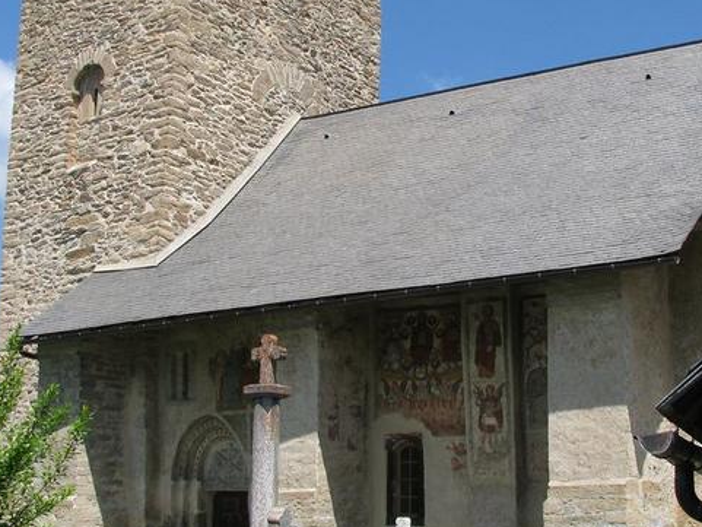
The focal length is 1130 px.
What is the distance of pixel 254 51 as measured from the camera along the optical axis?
21316mm

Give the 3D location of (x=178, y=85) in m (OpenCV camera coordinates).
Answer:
(-2.97, -3.08, 19.71)

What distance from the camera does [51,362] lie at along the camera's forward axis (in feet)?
55.9

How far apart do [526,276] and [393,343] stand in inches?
128

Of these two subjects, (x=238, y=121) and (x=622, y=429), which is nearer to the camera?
(x=622, y=429)

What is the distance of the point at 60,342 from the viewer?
16.8 meters

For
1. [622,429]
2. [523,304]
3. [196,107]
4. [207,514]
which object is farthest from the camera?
[196,107]

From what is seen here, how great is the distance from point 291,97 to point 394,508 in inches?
386

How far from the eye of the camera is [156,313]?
1540 cm

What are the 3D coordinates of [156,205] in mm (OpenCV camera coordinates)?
(-3216, -971, 18979)

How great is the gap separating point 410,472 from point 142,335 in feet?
15.8

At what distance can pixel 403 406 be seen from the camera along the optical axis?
14.6m

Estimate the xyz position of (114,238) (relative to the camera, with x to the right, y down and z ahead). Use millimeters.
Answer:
(-3987, -420, 19362)

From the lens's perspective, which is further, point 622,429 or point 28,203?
point 28,203

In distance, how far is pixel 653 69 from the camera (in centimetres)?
1670

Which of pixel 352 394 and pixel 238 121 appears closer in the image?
pixel 352 394

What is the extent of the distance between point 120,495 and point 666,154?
366 inches

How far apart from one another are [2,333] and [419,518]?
980cm

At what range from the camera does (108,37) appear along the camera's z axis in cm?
2106

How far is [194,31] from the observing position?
20206mm

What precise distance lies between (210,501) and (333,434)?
3.43m

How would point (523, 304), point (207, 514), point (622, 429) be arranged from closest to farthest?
point (622, 429) < point (523, 304) < point (207, 514)

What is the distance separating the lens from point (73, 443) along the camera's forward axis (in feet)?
36.6
